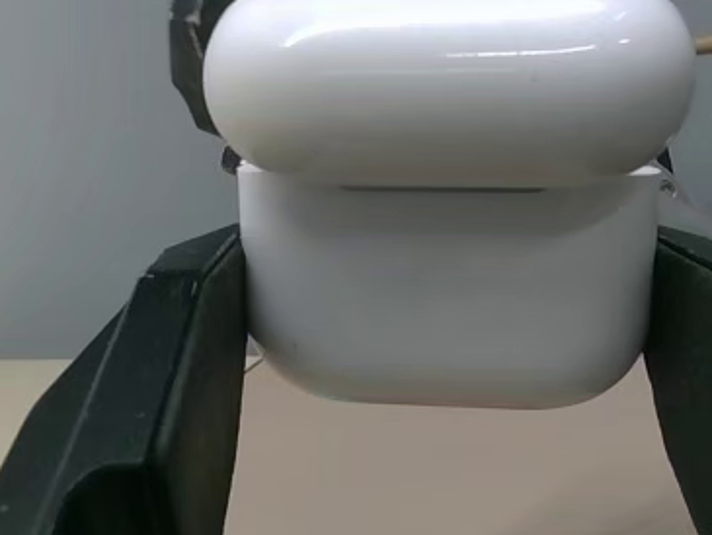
**At what distance from the camera does the white case at pixel 451,217 appear?
[A] 86 millimetres
[B] 169 millimetres**
[A]

**What's the distance to point 330,368 from the camera position?
[A] 65 millimetres
[B] 94 millimetres**
[B]

**Give me the range from the camera to point 685,75.
[A] 124 millimetres
[B] 44 millimetres
[C] 74 millimetres**
[C]

**Tell me the distance from the viewpoint to point 636,321.
[A] 164 millimetres
[B] 49 millimetres
[C] 89 millimetres**
[C]

**What's the distance from my viewpoint to point 582,53?
[A] 71 millimetres
[B] 112 millimetres
[C] 178 millimetres**
[A]

**Report the depth value at point 408,379.
[A] 93 millimetres
[B] 62 millimetres**
[A]

**How far are the white case at pixel 451,217 and point 330,368 from each other?**
24 millimetres

